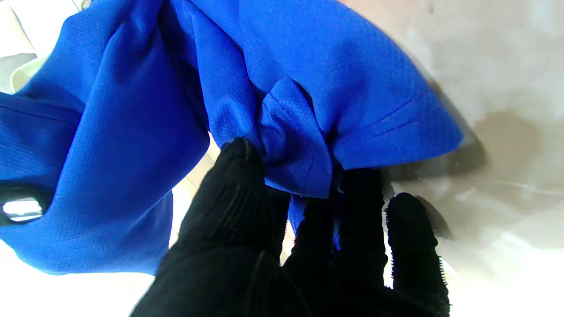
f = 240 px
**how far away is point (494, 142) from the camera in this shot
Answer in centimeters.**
7.5 cm

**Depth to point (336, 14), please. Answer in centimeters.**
7.8 cm

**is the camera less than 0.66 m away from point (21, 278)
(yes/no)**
yes

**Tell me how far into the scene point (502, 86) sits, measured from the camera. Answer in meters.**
0.066 m

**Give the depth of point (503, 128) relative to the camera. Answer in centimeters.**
7.1 cm

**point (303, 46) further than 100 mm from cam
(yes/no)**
no

